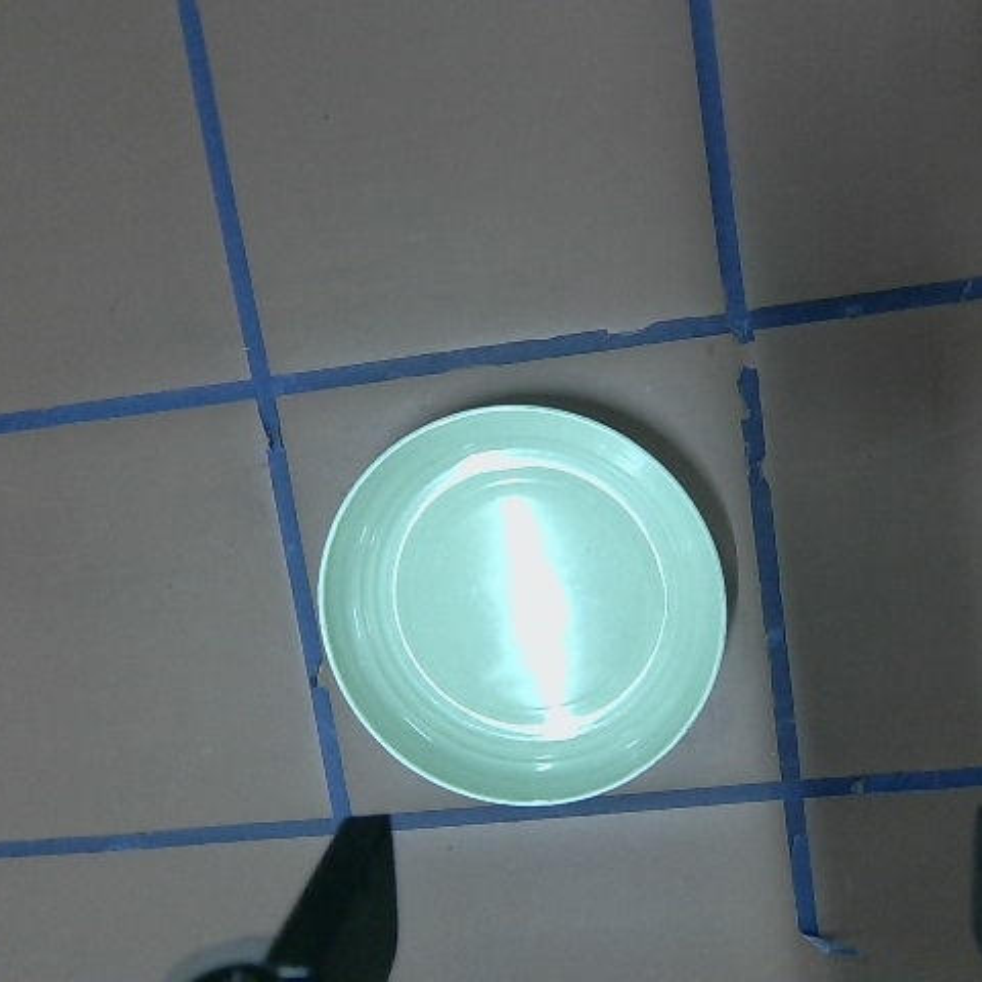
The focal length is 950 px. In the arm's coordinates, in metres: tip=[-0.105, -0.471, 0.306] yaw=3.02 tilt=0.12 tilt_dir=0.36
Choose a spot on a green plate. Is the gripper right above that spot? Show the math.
Green plate: at (522, 602)
Spot straight below the gripper: (692, 512)
Offset right in the image ≈ -0.087 m
Offset up in the image ≈ -0.049 m
Image right, in the arm's axes = (cos(yaw), sin(yaw)) = (cos(3.02), sin(3.02)) = (-0.993, 0.121)
Image up, in the arm's axes = (-sin(yaw), cos(yaw)) = (-0.121, -0.993)
Move = offset right × image right + offset up × image up = -0.087 × (-0.993, 0.121) + (-0.049) × (-0.121, -0.993) = (0.092, 0.038) m
Goal = tip + move = (-0.105, -0.471) + (0.092, 0.038) = (-0.013, -0.433) m
Length of the move = √(0.092² + 0.038²) = 0.100 m
Lined up (within 0.02 m)? 0.100 ≥ 0.02, so no
